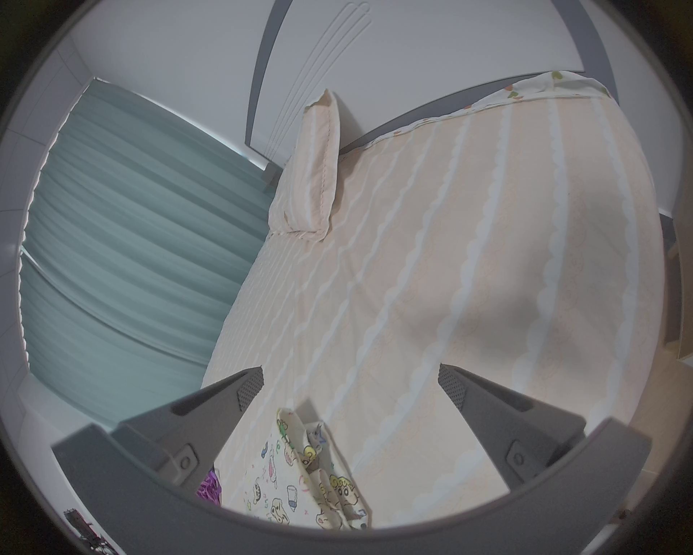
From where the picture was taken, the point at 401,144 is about 15 inches away.
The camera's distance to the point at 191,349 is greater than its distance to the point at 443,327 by 44 inches.
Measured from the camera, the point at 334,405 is 8 inches away.
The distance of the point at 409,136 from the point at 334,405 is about 21 inches.
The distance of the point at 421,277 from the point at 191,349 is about 75 inches.
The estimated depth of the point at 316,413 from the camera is 9 inches.
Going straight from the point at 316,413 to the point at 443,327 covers 8 inches.
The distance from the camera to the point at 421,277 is 8 inches.
